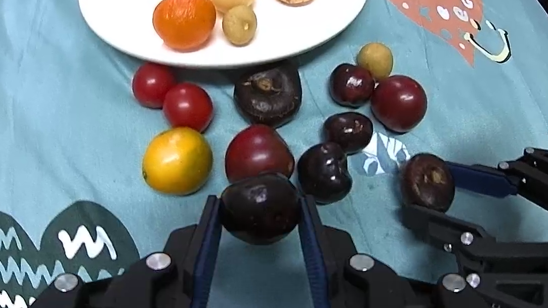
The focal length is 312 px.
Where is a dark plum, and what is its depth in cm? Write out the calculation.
Position in the image: (258, 222)
Opposite edges: (252, 176), (269, 243)
Size in the image = sqrt((269 - 252)^2 + (243 - 176)^2) = 69 px
True size ≈ 2.7 cm
Depth = focal length * true size / size in the image = 312 * 2.7 / 69 = 12.2 cm
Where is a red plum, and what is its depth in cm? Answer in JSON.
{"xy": [400, 102], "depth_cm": 18.8}
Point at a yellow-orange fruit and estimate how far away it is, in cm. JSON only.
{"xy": [177, 160], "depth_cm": 16.0}
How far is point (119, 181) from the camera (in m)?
0.18
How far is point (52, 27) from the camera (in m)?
0.23
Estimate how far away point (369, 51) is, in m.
0.21
